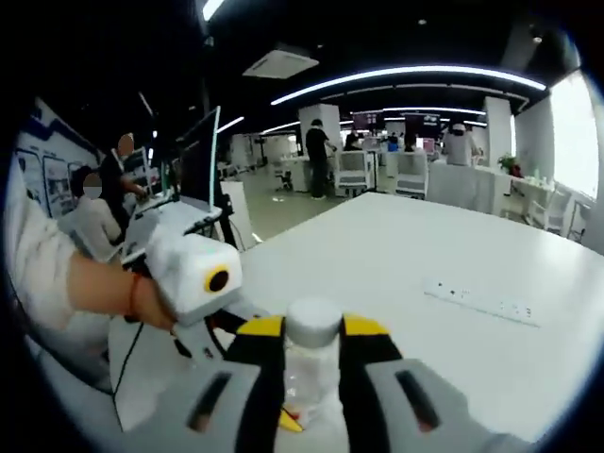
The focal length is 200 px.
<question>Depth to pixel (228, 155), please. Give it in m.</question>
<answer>5.03</answer>
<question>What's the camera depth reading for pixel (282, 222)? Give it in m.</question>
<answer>2.77</answer>
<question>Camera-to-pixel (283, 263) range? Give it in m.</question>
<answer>0.47</answer>
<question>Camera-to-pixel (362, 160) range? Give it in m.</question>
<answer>2.58</answer>
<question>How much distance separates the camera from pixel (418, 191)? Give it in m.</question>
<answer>2.10</answer>
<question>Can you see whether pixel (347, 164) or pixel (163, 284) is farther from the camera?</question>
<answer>pixel (347, 164)</answer>
